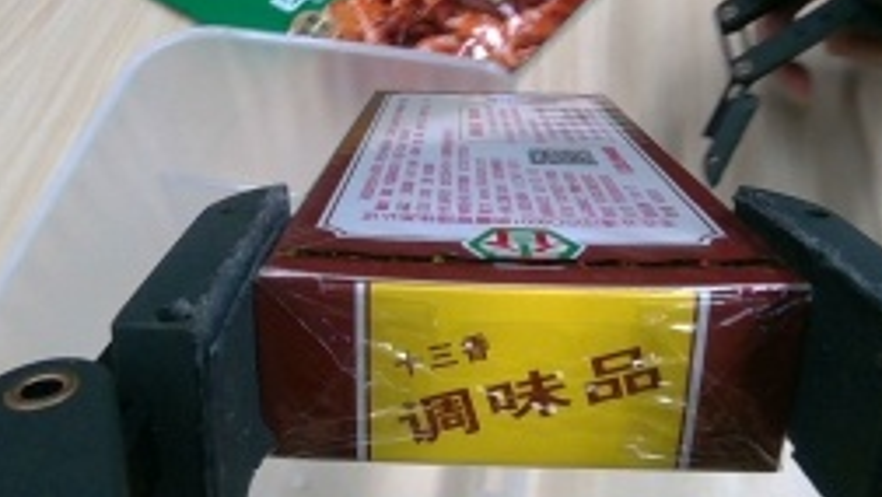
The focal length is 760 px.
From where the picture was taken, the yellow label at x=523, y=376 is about 3.2 inches away.
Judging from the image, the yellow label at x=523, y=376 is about 1.4 inches long.
